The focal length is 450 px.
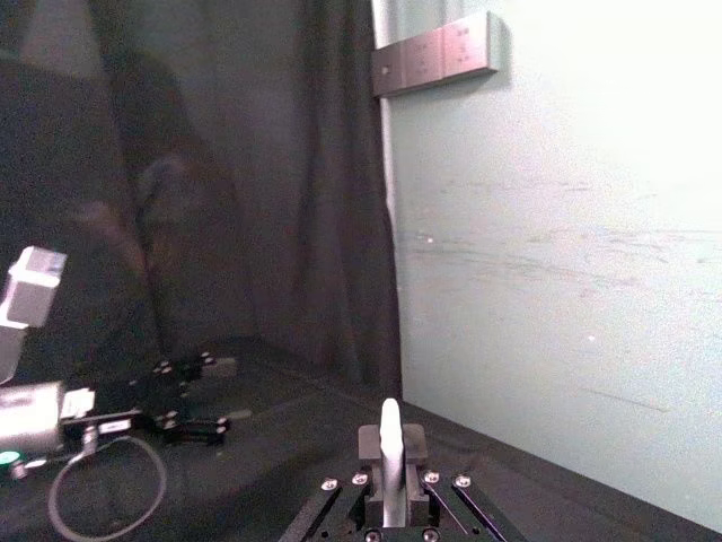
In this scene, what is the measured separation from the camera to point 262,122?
858mm

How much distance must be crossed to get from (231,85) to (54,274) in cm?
61.8

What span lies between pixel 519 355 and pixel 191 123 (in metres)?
0.732

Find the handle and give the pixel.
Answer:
(388,435)

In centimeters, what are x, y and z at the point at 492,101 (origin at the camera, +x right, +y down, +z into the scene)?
(23.0, -29.8, 77.1)

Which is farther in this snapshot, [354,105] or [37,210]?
[354,105]

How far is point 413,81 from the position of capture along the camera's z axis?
0.840m

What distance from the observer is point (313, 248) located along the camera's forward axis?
0.951 m

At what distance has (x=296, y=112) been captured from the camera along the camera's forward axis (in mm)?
880

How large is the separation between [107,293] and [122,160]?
23.3 cm

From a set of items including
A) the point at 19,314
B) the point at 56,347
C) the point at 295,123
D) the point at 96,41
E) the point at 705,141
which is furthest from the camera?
the point at 295,123

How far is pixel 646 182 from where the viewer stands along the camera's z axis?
0.626 meters

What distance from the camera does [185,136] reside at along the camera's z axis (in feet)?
2.614

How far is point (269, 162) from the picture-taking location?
0.880 metres

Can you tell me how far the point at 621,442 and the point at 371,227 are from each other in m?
0.595

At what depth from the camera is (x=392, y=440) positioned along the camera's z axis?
0.478ft

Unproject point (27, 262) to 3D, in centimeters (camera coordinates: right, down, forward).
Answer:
(-22.8, -0.7, 30.2)

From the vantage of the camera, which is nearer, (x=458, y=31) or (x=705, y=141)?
(x=705, y=141)
